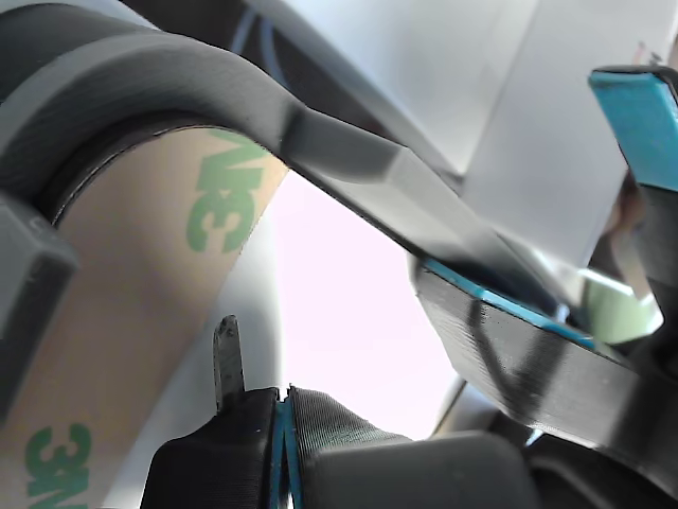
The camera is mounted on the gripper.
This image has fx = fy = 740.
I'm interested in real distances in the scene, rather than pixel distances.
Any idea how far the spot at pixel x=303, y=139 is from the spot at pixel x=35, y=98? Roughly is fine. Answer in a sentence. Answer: That's roughly 5 cm.
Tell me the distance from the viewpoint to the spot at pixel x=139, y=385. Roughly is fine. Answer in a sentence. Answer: It's 11 cm away.
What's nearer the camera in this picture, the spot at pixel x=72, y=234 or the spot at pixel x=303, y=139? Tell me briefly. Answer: Going with the spot at pixel x=72, y=234.
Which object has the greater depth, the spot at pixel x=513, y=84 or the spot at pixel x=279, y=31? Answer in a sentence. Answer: I'd go with the spot at pixel x=513, y=84.
